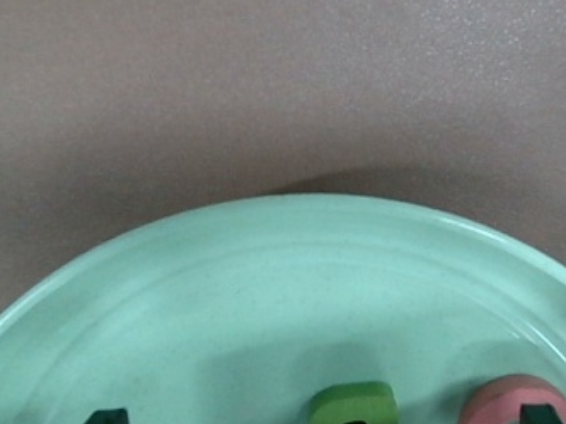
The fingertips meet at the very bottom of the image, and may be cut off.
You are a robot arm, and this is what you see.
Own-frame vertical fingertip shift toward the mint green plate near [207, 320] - Up
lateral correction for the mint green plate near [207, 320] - Left
